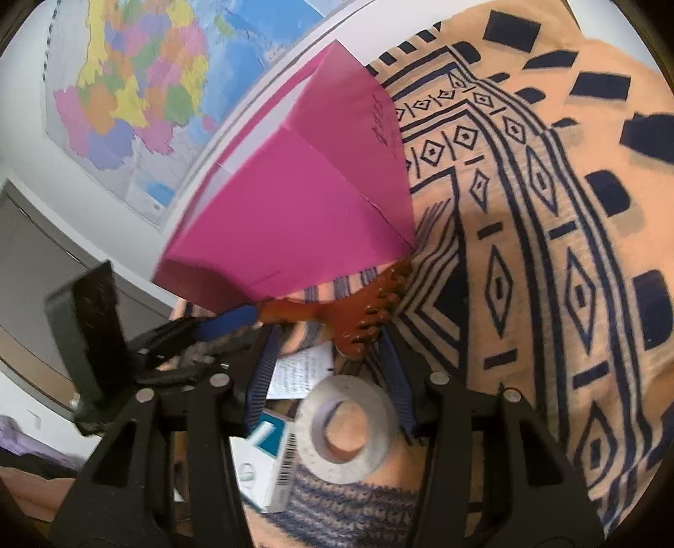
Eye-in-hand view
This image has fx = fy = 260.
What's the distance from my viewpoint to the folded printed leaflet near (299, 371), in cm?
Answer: The camera is 15.2 centimetres from the folded printed leaflet near (299, 371).
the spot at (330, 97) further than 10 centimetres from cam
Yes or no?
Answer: Yes
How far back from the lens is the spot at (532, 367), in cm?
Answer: Depth: 7.2 centimetres.
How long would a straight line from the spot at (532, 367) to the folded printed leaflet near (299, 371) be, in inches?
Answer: That's roughly 5.1 inches.
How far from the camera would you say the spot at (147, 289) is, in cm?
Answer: That's 124.5 centimetres.
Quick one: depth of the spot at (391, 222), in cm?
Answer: Depth: 13.7 centimetres.
